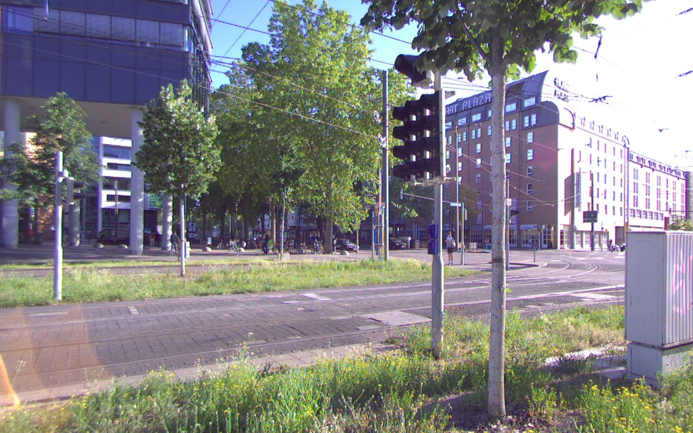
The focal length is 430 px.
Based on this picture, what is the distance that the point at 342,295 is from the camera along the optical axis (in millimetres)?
11498

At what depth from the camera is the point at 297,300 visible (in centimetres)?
1068

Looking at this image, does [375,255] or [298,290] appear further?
[375,255]

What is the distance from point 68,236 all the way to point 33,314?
3462 centimetres

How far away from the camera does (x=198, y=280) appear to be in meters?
13.8

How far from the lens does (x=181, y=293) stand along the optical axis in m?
11.6

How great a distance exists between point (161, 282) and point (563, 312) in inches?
416

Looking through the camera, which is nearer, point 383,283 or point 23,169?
point 383,283

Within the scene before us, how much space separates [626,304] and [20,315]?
10.1 metres

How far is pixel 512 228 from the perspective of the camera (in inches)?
2914

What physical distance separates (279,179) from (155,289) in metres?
16.4

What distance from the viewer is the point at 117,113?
33.4 m

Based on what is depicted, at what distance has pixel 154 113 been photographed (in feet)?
48.7

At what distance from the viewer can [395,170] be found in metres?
6.04

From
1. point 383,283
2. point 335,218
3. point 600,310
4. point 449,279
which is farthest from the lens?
point 335,218

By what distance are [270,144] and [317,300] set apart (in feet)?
78.8

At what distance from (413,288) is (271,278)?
4.74m

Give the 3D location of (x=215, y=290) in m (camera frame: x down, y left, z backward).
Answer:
(1.98, 3.61, -12.17)

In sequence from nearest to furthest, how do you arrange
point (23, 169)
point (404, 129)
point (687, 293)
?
point (687, 293) < point (404, 129) < point (23, 169)

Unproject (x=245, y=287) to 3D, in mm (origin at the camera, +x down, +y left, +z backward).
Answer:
(1960, 2877, -12526)

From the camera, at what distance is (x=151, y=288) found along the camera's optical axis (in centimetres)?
1183

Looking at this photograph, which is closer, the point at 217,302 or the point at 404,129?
the point at 404,129

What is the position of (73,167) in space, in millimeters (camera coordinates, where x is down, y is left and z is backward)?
(-2407, 13937, -22955)
